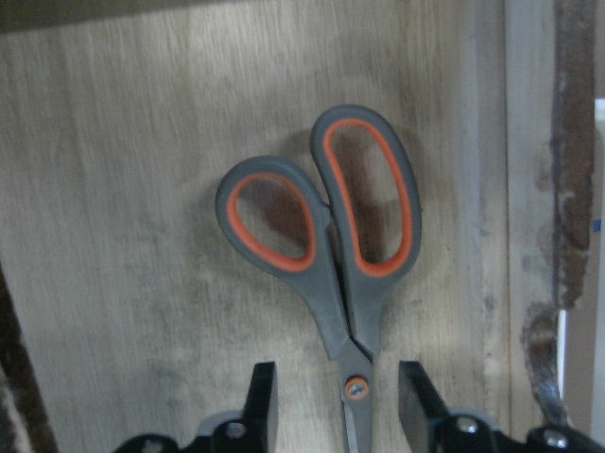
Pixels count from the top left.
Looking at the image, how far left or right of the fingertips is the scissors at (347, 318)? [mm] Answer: From here, 7 mm to the right.
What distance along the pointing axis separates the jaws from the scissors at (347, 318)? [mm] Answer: 34 mm more.
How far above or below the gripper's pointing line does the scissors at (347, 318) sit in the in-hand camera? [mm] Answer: Shift 15 mm up to line up.
